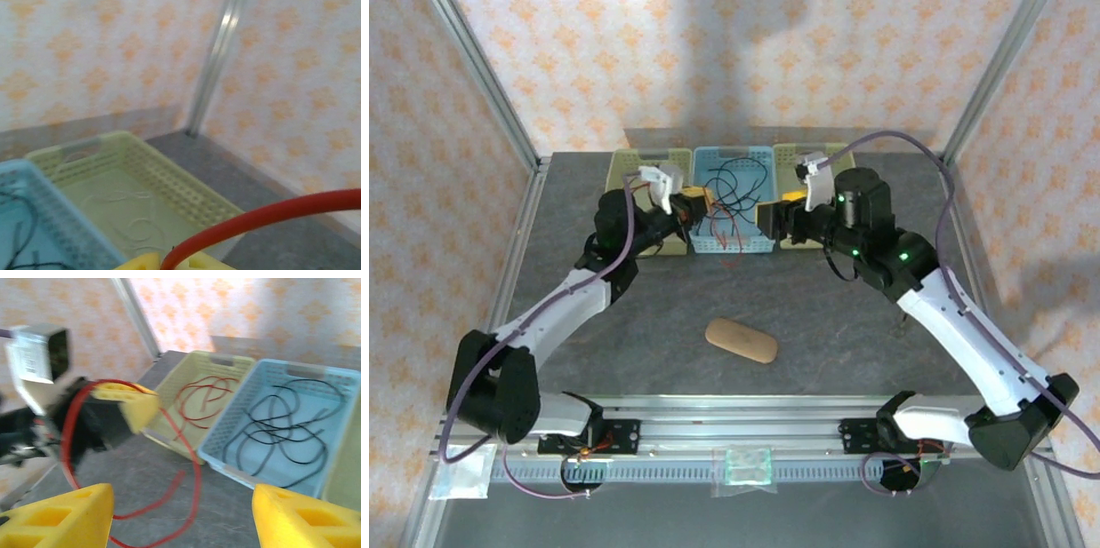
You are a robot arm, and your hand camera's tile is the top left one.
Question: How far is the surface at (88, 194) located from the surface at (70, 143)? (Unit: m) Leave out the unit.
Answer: 0.092

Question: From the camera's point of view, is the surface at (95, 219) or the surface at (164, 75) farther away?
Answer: surface at (164, 75)

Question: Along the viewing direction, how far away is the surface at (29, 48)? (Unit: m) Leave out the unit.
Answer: 0.462

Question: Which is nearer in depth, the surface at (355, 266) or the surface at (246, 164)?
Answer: surface at (355, 266)

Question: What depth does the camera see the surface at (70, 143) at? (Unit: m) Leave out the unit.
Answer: 0.519

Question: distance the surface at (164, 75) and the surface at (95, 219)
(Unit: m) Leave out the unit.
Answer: 0.366

